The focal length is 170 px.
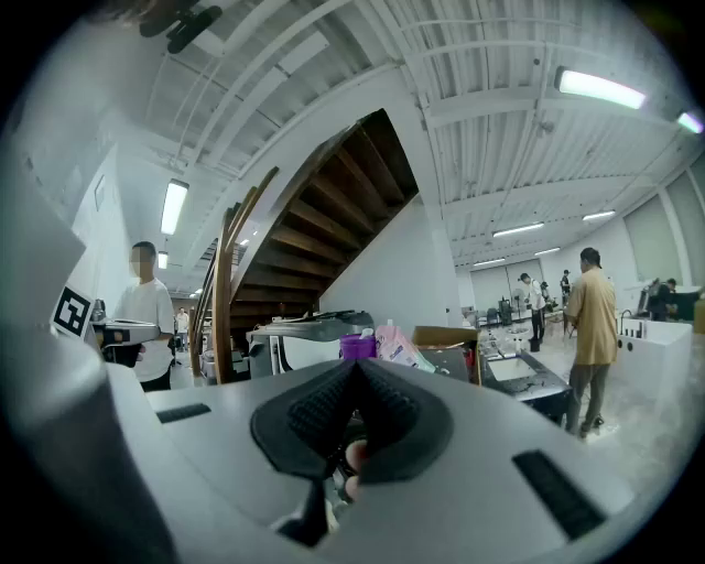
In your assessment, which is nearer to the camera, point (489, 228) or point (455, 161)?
point (455, 161)

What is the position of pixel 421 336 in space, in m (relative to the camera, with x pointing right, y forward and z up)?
(0.556, 1.330, -0.496)

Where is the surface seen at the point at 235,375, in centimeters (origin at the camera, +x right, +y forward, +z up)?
(-138.6, 151.0, -111.0)

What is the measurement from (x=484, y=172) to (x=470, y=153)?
0.452 meters

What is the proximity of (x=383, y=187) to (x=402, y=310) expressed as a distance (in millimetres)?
1420

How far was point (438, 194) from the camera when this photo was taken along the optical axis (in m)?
1.794

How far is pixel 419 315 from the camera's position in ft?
6.027

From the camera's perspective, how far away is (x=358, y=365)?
102 millimetres

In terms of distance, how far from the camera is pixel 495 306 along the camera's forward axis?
4244mm

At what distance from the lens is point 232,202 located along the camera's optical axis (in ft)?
4.977

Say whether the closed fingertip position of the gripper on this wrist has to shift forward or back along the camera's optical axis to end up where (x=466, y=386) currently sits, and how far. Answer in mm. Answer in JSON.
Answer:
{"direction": "back", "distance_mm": 45}

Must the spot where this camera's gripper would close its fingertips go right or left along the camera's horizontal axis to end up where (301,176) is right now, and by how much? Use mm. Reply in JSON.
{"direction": "left", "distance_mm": 406}

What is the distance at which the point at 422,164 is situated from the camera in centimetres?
134.3

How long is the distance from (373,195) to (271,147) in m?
1.052

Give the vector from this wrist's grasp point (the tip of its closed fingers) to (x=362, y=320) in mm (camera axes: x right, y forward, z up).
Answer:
(78, 1593, -379)

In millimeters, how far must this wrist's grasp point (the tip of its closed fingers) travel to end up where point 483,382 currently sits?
1294

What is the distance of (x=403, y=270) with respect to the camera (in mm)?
1979

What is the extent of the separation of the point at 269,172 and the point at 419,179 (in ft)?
4.802

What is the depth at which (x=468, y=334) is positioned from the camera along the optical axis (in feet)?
3.837

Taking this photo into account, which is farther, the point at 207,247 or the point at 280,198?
the point at 207,247

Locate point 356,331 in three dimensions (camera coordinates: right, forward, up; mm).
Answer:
(2, 1573, -510)

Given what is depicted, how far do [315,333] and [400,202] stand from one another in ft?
6.018

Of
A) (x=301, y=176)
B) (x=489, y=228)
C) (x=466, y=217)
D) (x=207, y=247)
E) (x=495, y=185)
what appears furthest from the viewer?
(x=489, y=228)

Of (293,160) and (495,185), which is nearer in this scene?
(293,160)

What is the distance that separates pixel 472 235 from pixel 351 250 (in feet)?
10.598

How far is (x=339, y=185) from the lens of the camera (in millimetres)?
1415

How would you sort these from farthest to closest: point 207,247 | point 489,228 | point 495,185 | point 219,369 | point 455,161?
point 489,228
point 207,247
point 495,185
point 455,161
point 219,369
